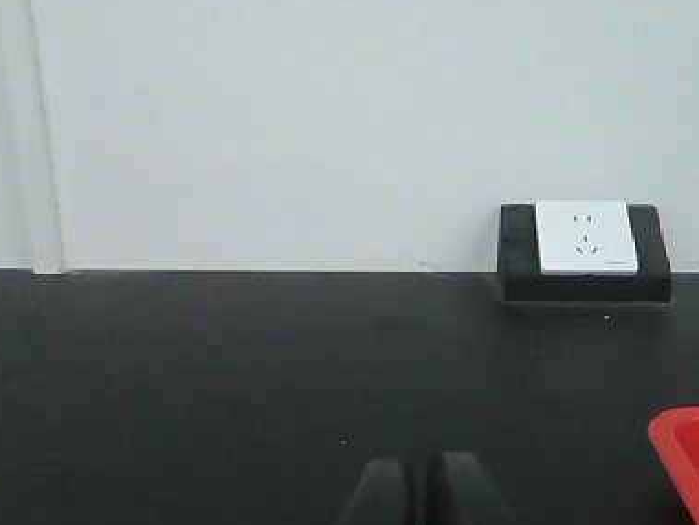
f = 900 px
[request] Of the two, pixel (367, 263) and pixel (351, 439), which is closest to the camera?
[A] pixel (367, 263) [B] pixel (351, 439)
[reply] B
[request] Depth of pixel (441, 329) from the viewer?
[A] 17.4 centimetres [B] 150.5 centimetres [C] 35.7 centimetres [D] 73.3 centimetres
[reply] D
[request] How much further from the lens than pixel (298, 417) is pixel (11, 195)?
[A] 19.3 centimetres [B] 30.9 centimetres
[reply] B
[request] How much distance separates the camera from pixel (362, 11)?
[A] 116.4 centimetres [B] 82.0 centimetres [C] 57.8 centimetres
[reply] B
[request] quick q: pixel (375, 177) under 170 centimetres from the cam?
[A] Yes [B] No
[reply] A
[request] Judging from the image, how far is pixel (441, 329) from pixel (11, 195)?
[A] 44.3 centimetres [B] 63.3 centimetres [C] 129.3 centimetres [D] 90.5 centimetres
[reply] A
